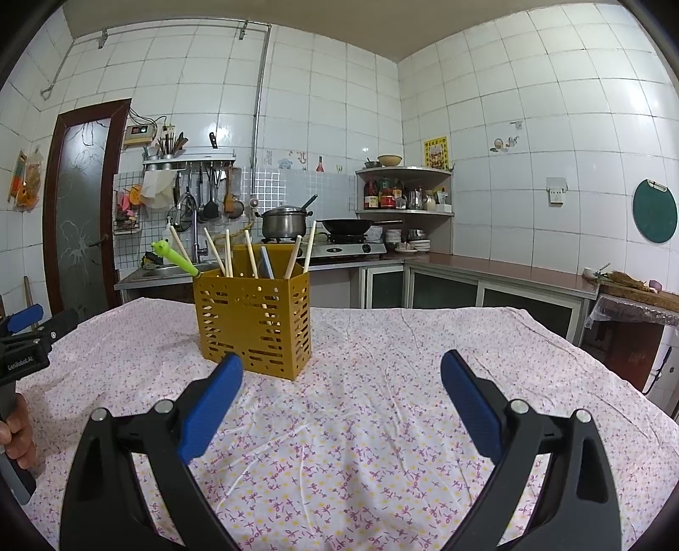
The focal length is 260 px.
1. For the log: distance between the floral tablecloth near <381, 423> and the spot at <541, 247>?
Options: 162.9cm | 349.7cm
162.9cm
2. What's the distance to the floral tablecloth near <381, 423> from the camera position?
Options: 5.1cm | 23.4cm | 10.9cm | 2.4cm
23.4cm
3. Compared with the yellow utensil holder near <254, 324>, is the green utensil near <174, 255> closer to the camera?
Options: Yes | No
Yes
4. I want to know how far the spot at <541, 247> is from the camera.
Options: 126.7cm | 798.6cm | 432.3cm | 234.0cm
126.7cm
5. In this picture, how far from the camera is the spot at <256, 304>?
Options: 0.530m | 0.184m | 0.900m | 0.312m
0.312m
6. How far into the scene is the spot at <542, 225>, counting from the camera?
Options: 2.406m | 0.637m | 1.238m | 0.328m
1.238m
